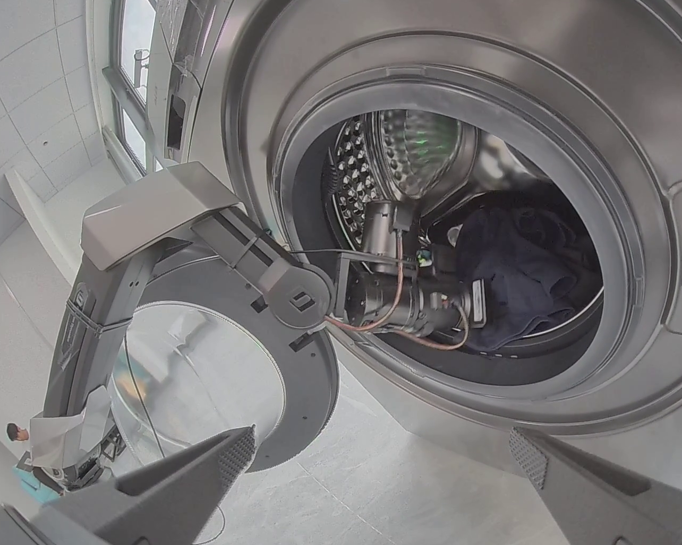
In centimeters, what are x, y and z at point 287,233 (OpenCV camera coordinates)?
(-5.8, -4.3, 29.9)

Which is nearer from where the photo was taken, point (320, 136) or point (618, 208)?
point (618, 208)

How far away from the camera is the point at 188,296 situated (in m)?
0.345

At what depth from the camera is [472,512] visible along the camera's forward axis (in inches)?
14.00

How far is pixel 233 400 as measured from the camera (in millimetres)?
395

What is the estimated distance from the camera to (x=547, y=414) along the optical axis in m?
0.207

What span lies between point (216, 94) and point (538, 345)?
38.5cm

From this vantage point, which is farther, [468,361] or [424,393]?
[424,393]

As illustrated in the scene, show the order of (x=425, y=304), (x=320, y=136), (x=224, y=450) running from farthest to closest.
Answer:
1. (x=425, y=304)
2. (x=320, y=136)
3. (x=224, y=450)

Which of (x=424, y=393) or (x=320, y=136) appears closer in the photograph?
(x=320, y=136)

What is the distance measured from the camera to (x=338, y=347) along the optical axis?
445mm

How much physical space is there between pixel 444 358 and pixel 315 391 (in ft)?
0.657

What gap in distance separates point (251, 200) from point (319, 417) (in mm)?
339

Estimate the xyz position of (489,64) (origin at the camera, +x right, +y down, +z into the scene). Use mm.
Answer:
(61, -92, 92)

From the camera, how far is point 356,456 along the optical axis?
2.102 ft

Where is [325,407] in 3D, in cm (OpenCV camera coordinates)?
(-2.8, 21.1, 40.5)

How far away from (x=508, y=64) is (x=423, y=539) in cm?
66.3

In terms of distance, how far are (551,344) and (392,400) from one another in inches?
13.17

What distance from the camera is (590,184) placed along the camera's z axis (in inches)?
3.52

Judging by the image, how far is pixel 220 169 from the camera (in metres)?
0.305

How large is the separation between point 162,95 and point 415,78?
1.006 ft

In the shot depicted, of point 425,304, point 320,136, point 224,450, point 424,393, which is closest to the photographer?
point 224,450

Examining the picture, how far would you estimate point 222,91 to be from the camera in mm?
206
